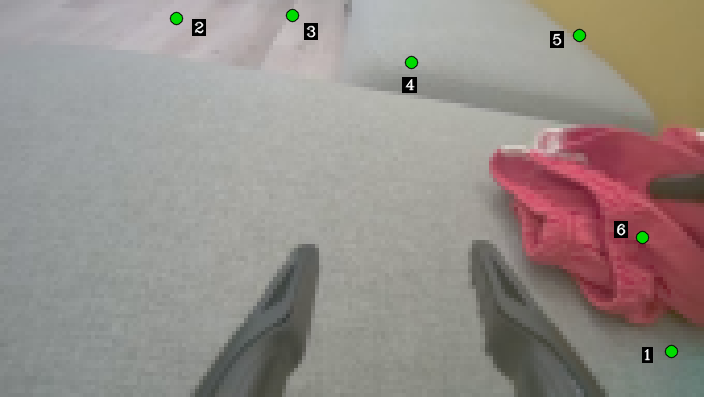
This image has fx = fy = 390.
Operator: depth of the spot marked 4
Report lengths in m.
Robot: About 0.617 m.
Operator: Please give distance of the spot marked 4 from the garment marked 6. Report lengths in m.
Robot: About 0.486 m.
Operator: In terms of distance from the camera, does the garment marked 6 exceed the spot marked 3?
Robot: No.
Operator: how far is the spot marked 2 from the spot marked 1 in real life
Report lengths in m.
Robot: About 1.751 m.
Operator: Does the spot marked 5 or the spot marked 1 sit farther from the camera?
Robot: The spot marked 5.
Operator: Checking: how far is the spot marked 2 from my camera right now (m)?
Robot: About 1.547 m.
